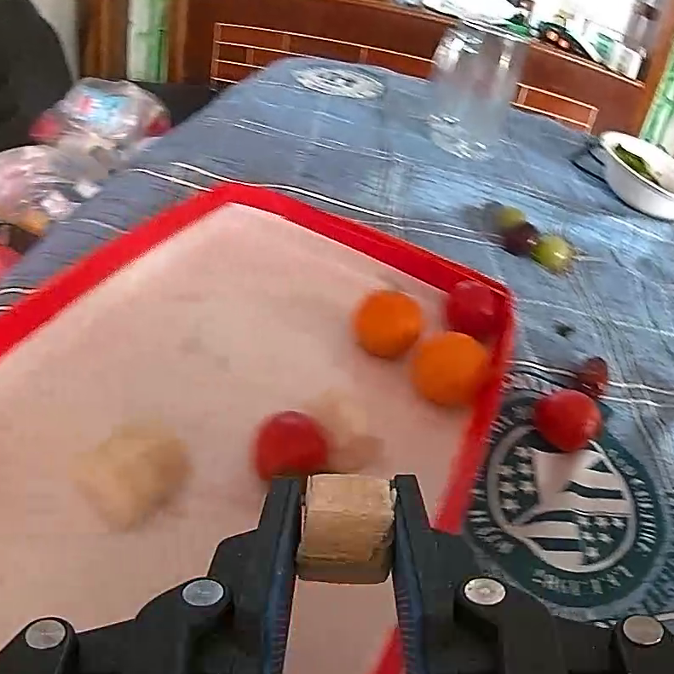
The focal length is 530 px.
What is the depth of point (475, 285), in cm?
29.0
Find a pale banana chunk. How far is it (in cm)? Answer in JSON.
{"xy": [343, 531], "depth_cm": 10.2}
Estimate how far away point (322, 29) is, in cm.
107.6
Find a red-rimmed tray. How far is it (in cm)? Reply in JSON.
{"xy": [167, 221], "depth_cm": 28.7}
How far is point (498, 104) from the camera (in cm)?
49.7
